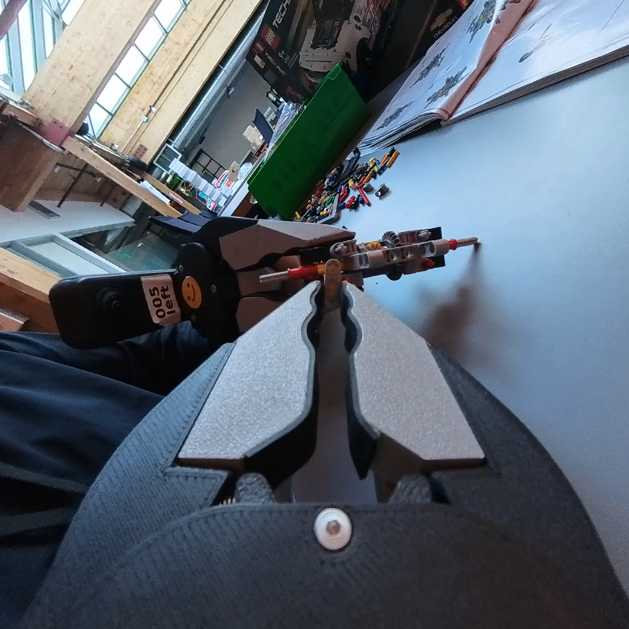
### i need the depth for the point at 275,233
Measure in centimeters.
19.0 cm

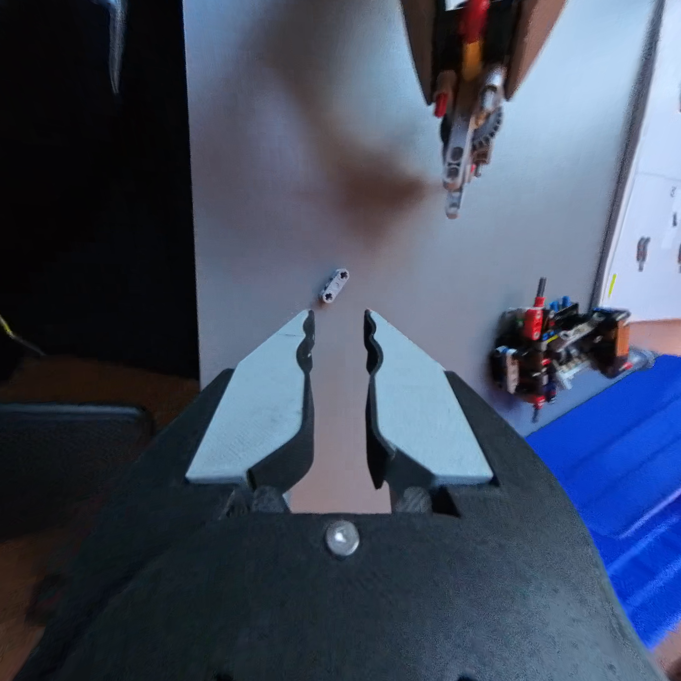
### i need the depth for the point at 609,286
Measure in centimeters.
27.1 cm

